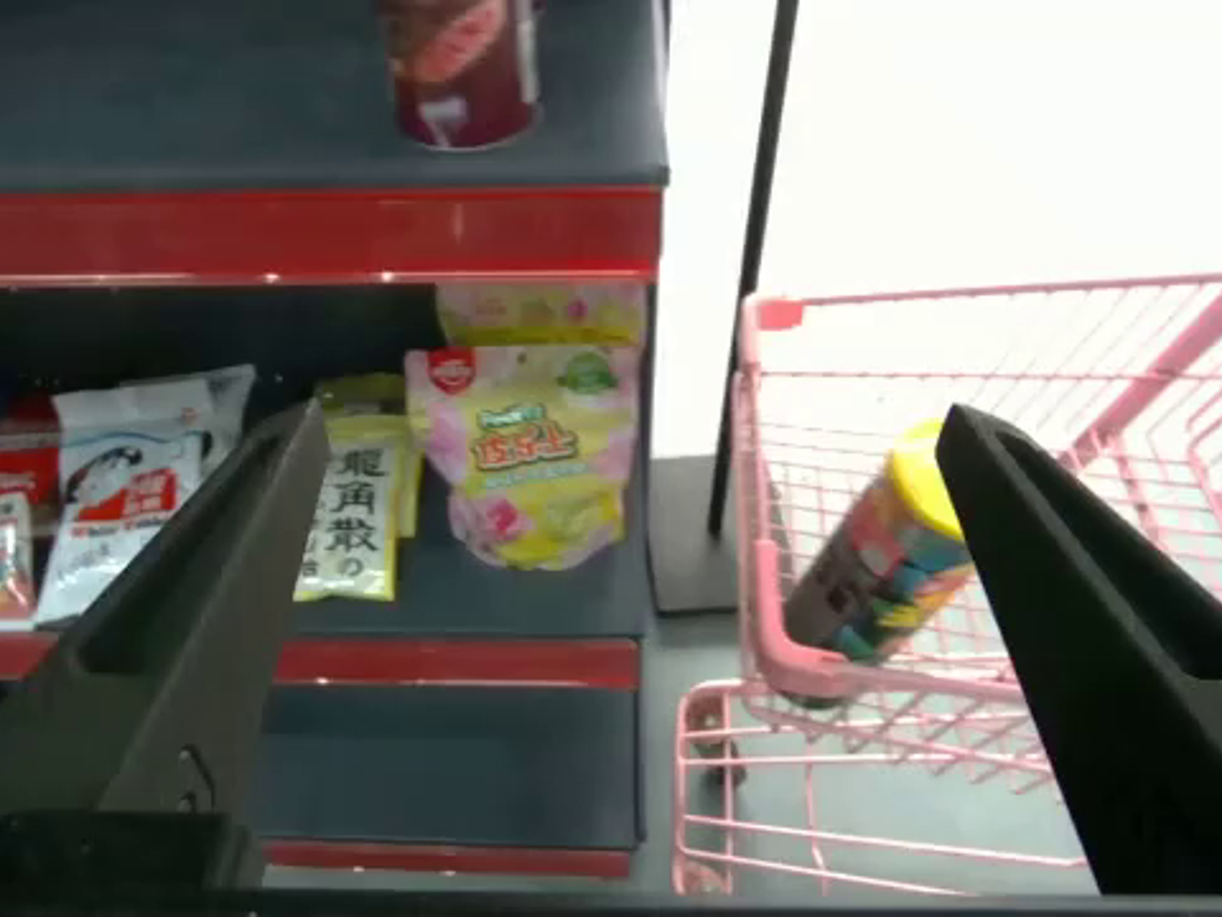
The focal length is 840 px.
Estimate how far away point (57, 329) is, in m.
0.825
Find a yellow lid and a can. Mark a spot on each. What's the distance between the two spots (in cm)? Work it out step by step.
Yellow lid: at (910, 462), depth ≈ 38.6 cm
Can: at (497, 87), depth ≈ 35.3 cm
Gap in the image plane ≈ 24.6 cm
Depth gap = 38.6 − 35.3 = 3.3 cm
Distance = √(gap in the image plane² + depth gap²) = √(24.6² + 3.3²) = 24.8 cm
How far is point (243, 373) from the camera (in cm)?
84.7
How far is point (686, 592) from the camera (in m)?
1.257
